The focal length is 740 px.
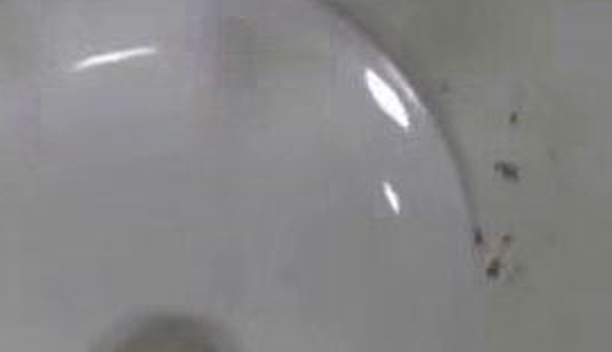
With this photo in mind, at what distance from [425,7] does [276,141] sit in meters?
0.116

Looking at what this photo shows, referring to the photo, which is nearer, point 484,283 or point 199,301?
point 199,301

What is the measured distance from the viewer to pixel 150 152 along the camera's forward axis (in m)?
0.372

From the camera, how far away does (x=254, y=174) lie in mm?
389

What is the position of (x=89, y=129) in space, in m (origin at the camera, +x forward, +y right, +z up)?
(0.361, -0.109, 0.023)

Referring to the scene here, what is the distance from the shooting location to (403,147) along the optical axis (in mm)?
395

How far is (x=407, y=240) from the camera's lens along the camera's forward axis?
1.322 feet

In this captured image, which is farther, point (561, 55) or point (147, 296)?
point (561, 55)

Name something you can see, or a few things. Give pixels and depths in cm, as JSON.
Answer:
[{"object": "plate", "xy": [28, 161], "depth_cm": 35.1}]

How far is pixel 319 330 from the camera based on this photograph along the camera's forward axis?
0.397 m

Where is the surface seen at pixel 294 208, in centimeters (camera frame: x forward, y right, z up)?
(39.5, -0.7, -1.8)

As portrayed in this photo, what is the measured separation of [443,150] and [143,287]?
169 mm

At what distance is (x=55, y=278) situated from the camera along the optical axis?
1.166 feet

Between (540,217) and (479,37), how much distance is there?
0.355 feet

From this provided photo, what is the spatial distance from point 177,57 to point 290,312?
0.145 m

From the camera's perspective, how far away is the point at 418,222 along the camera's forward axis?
0.402 metres

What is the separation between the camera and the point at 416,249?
0.403 metres

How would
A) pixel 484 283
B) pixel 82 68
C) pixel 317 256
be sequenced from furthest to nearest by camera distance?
1. pixel 484 283
2. pixel 317 256
3. pixel 82 68
